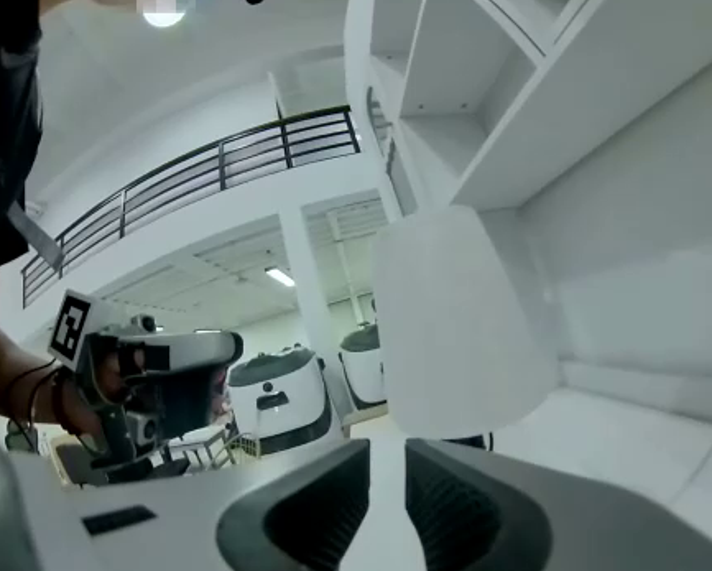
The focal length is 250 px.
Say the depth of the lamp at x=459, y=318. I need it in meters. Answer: Somewhere near 0.167 meters.
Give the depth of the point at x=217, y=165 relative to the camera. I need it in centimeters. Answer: Estimated at 267.4 centimeters.
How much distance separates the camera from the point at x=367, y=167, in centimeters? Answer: Somewhere near 244.4 centimeters.
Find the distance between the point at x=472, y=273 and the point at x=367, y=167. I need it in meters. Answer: ~2.566 meters
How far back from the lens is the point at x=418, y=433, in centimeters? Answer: 16.6 centimeters from the camera.
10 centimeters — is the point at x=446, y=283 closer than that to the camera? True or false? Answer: False.
